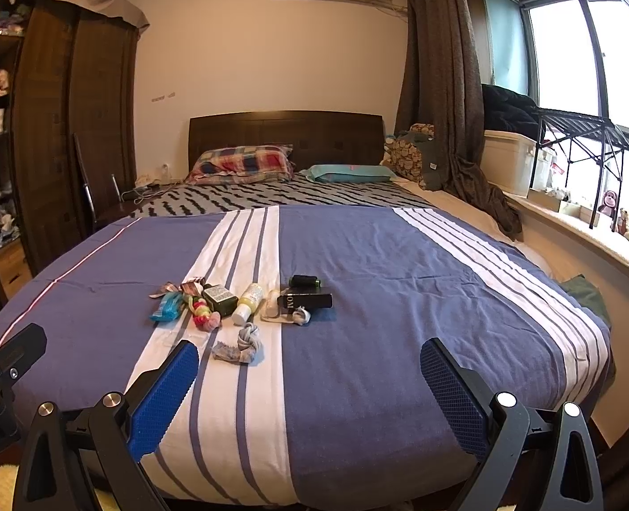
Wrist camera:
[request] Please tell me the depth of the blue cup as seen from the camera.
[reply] no blue cup in this image
[request] What's the depth to the point at 434,125?
[reply] 148.3 centimetres
[request] Which is farther out, the point at 98,187 or the white bin?
[reply] the point at 98,187
[request] The point at 219,228 nearer to the lens than the sock seen at 241,346? Write 1 for yes and 0 for no.
[reply] 0
